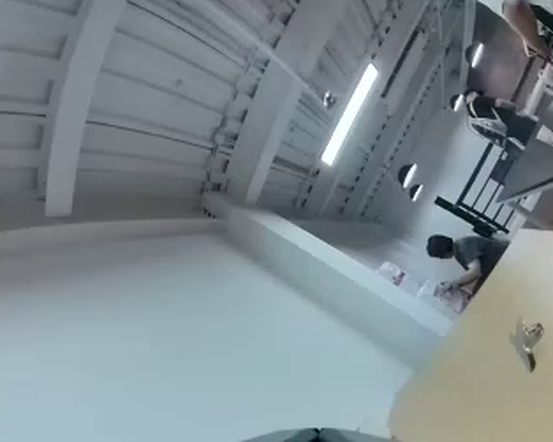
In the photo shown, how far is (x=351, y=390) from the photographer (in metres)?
0.983

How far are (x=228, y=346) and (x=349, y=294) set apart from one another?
0.945m

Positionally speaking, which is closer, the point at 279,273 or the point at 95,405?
the point at 95,405

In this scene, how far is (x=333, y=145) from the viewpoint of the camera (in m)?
2.764

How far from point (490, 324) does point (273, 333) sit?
0.941 metres

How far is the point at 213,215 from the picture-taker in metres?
2.307

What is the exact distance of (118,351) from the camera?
2.642 ft

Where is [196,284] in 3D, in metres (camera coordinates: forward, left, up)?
(1.381, 0.432, -0.322)

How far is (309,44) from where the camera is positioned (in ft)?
6.897

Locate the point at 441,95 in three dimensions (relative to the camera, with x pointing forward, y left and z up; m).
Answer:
(4.776, -3.173, 2.717)

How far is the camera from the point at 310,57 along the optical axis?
2.159 meters

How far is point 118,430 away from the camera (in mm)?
542

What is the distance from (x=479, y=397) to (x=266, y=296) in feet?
4.081

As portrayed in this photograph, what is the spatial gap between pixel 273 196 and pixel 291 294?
6.061 feet

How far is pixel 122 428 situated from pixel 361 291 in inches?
58.16

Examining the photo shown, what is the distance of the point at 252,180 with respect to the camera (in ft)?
7.841

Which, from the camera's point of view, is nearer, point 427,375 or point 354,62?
point 427,375

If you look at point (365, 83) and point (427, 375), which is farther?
point (365, 83)

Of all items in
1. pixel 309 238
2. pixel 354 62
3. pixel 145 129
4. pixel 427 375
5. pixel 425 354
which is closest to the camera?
pixel 427 375

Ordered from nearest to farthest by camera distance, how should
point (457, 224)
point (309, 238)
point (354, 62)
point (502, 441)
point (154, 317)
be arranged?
point (502, 441) → point (154, 317) → point (309, 238) → point (354, 62) → point (457, 224)

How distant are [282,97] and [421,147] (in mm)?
3961

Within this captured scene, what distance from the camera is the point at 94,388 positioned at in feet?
2.090

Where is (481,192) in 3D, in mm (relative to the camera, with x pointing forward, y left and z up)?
(4338, -3886, 754)
